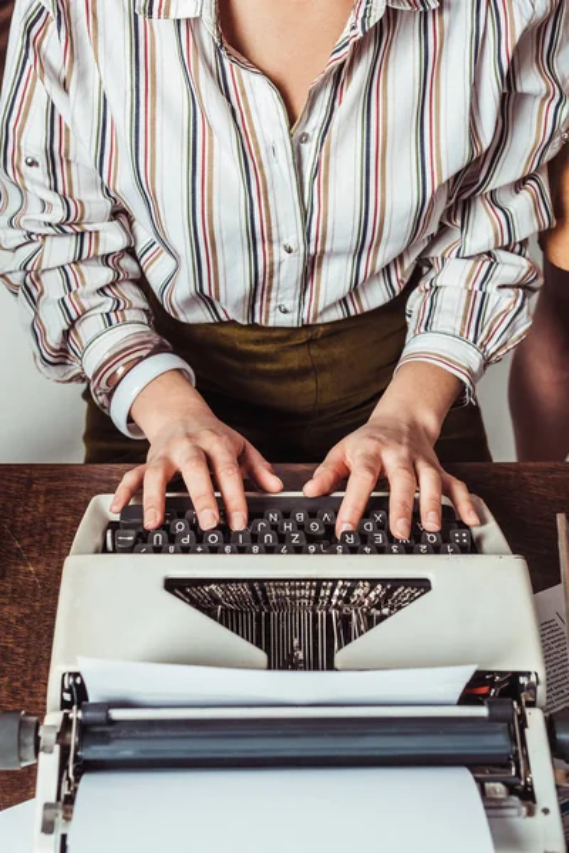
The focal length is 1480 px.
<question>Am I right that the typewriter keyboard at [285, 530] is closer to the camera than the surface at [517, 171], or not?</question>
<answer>yes</answer>
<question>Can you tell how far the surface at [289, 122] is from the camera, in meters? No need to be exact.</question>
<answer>about 1.17 meters</answer>
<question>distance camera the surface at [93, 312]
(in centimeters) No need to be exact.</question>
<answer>about 127 centimeters</answer>
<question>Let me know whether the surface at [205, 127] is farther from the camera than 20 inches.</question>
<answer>yes</answer>
